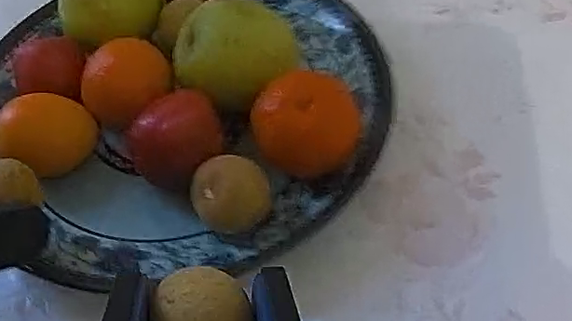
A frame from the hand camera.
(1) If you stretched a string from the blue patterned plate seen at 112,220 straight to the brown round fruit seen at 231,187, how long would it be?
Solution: About 0.049 meters
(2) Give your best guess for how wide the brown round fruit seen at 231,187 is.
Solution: About 0.024 meters
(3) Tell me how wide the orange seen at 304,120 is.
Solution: About 0.035 meters
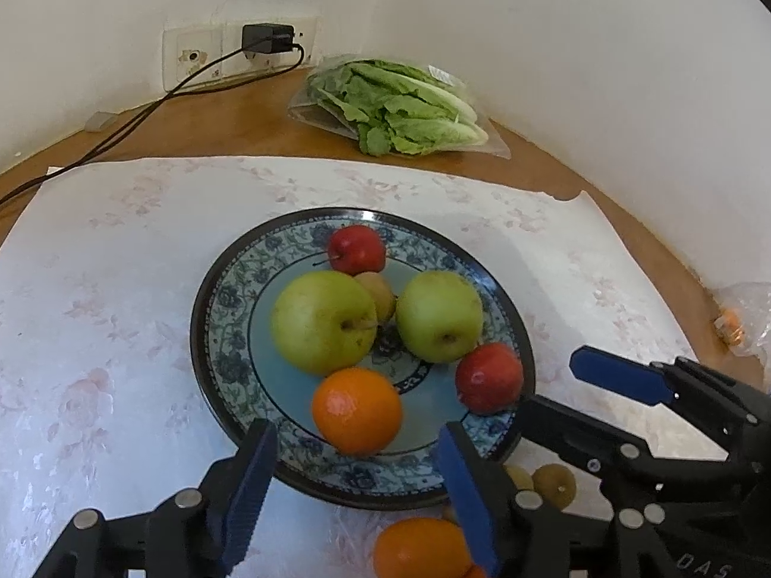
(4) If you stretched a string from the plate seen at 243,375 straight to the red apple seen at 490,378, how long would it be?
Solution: About 0.110 meters
